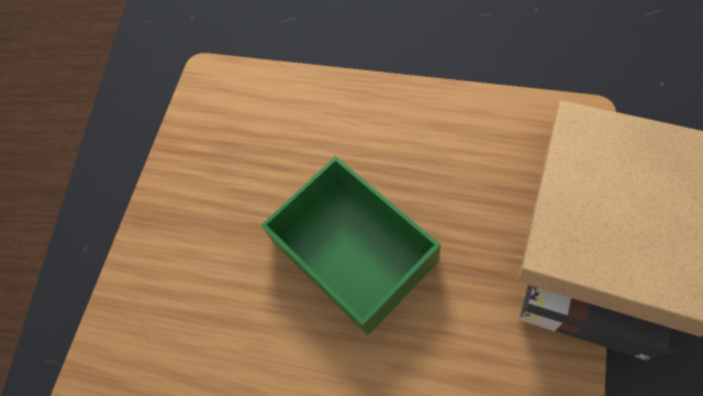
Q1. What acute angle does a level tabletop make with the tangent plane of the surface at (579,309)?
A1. approx. 0 deg

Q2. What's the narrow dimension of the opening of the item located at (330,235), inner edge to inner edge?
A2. approx. 5.2 centimetres

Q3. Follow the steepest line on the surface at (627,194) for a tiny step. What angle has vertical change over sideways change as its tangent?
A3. approx. 17 deg

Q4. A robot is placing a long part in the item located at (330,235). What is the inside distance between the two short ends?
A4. approx. 7.3 centimetres

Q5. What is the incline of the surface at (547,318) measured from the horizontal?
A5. approx. 89 deg

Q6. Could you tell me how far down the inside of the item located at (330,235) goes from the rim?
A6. approx. 2.5 centimetres

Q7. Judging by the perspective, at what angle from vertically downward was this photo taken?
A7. approx. 26 deg

